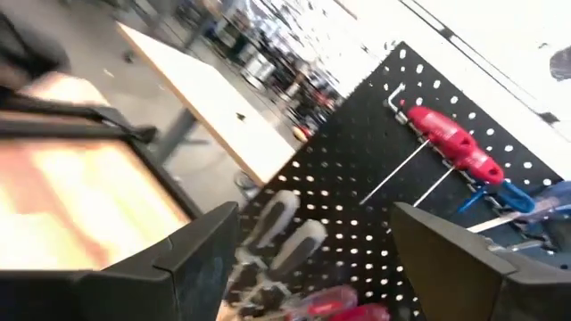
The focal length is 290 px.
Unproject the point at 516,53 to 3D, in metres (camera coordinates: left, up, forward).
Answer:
(-2.522, 1.195, 3.131)

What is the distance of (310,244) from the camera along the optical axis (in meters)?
0.30

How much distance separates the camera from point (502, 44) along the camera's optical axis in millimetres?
3165

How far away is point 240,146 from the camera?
1085 mm

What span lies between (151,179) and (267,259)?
0.30 metres

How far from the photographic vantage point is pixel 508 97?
2979mm

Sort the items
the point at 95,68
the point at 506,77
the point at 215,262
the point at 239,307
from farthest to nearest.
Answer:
1. the point at 506,77
2. the point at 95,68
3. the point at 239,307
4. the point at 215,262

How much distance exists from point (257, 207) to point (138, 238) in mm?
182

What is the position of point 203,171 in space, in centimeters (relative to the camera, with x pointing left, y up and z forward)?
(64.5, -7.3, 222.4)

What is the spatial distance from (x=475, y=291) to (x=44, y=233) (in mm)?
412

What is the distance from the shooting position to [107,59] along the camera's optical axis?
253.0 cm

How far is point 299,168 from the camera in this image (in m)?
0.36

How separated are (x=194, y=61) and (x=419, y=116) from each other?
57.95 inches

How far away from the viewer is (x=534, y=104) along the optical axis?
298.2cm

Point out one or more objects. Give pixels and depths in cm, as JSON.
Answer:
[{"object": "board", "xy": [428, 179], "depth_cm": 32.0}]

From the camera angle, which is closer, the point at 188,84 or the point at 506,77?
the point at 188,84

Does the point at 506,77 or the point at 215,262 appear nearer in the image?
the point at 215,262

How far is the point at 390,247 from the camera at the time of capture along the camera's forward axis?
34.6cm
